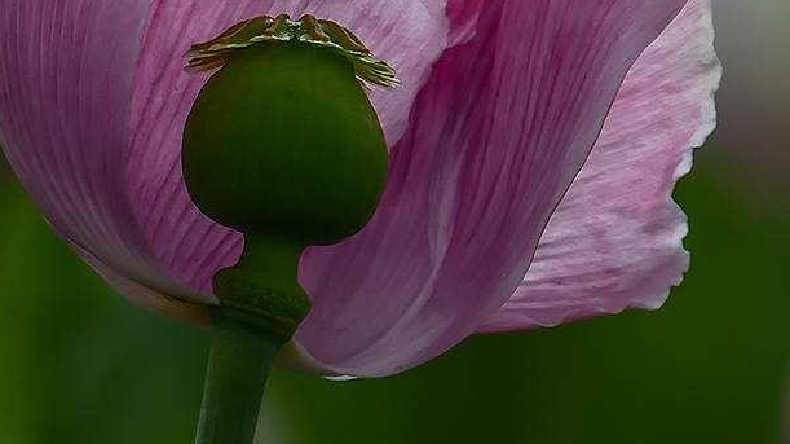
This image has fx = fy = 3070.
[request] Grasp planning: width of the poppy seed capsule? In cm, please. Format: JSON
[reply] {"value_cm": 2.2}
[request] distance camera the poppy seed capsule
In cm, please. Format: JSON
[reply] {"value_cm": 29.7}
